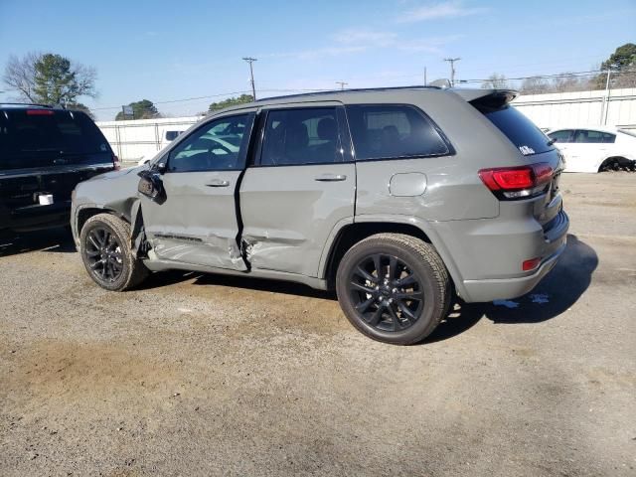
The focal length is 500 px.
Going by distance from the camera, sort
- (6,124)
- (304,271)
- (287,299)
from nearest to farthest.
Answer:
1. (304,271)
2. (287,299)
3. (6,124)

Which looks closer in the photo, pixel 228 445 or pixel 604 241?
pixel 228 445

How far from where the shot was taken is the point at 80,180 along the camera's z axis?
276 inches

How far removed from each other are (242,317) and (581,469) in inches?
111

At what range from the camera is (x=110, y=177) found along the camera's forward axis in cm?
516

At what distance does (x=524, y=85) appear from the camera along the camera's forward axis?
2870cm

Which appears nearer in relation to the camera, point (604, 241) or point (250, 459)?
point (250, 459)

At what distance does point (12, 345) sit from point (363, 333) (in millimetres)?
2809

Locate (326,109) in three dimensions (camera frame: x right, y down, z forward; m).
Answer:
(0.07, -1.01, 3.94)

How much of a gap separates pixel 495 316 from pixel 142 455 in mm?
2960

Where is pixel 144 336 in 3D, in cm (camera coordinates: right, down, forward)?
(-142, 80, 410)

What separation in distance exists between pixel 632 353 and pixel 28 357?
4.43 metres

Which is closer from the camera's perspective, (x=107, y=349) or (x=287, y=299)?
(x=107, y=349)

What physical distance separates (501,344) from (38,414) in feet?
10.4

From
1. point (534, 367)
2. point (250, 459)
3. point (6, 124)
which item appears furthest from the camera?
point (6, 124)

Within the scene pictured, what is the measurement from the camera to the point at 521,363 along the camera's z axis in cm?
346

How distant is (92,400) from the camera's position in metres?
3.16

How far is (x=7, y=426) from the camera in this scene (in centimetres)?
290

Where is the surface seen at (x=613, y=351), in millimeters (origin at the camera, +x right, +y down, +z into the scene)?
(2113, 806, 3576)

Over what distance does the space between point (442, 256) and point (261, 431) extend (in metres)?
1.65

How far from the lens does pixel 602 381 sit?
318cm

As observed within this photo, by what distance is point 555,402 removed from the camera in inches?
117

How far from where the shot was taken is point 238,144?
429 cm
